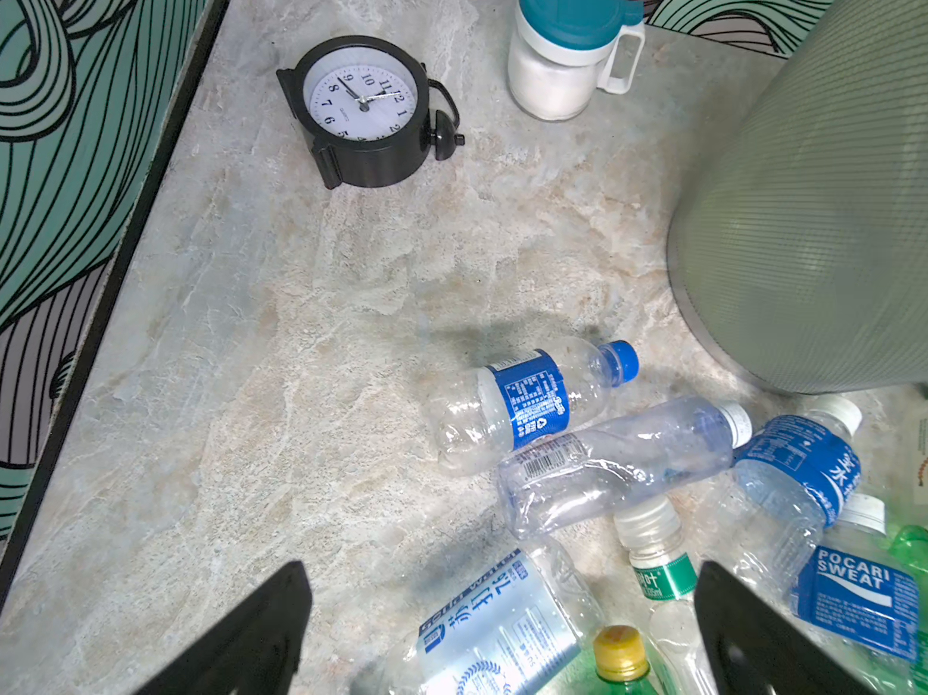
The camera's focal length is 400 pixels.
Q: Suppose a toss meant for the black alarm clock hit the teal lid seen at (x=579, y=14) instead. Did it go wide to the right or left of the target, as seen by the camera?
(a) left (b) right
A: b
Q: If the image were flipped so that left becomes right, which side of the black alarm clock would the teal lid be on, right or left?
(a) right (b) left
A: b
